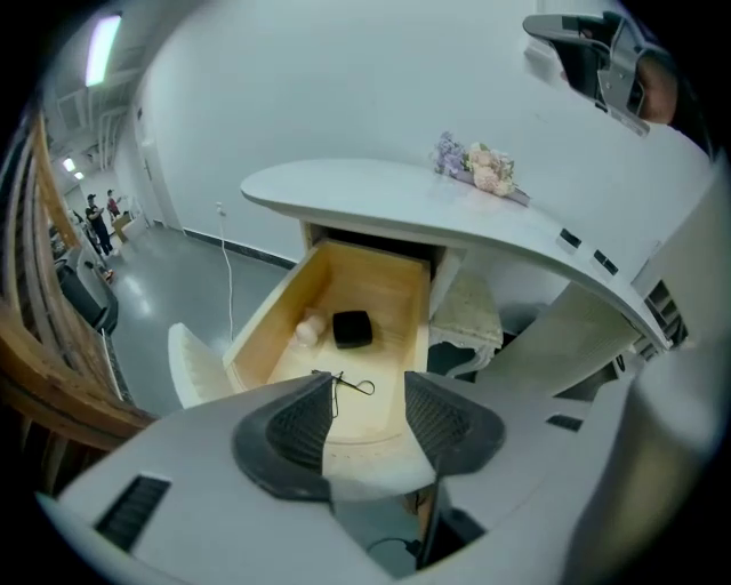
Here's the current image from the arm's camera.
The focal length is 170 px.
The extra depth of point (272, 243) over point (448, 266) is 806mm.
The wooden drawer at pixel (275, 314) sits 232mm from the camera.
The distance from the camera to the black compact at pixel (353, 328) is 301mm.
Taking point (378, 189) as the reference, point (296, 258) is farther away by 919mm.
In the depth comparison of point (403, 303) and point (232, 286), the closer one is point (403, 303).
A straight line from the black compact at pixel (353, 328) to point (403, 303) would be 127mm long.
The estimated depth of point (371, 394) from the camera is 242mm.
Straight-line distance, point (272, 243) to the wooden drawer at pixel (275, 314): 1079mm.
